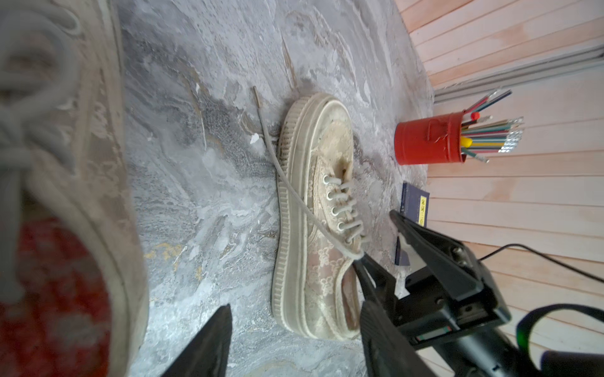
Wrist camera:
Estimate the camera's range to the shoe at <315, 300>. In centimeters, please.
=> Roughly 19.6 cm from the viewpoint.
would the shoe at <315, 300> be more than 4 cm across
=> yes
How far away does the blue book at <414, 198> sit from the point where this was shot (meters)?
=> Around 0.519 m.
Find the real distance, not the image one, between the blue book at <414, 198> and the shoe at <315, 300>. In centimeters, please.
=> roughly 43.0 cm
